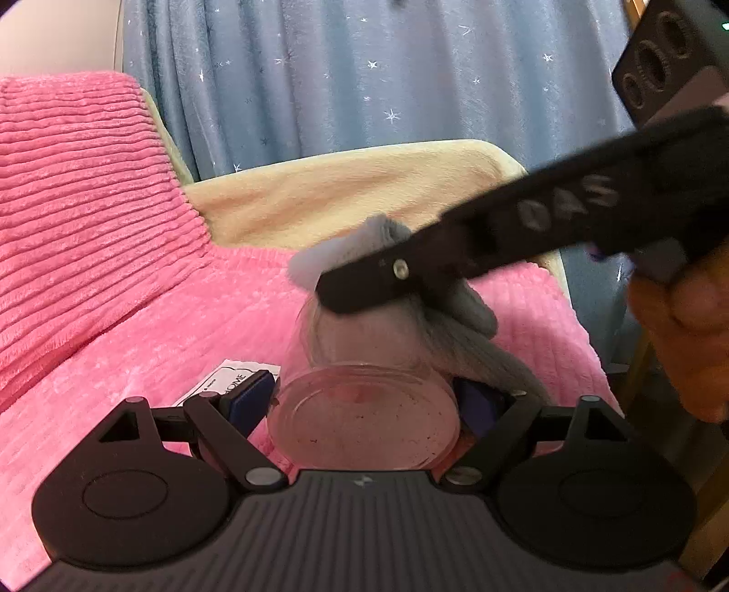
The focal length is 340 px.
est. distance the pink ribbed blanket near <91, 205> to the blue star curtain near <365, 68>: 52 cm.
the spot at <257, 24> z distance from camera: 54 cm.
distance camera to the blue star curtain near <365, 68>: 54 cm.
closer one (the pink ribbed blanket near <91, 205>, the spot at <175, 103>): The pink ribbed blanket near <91, 205>.
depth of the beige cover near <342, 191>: 49 cm.
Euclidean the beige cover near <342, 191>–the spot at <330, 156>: 6 cm.
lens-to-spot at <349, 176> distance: 47 cm.
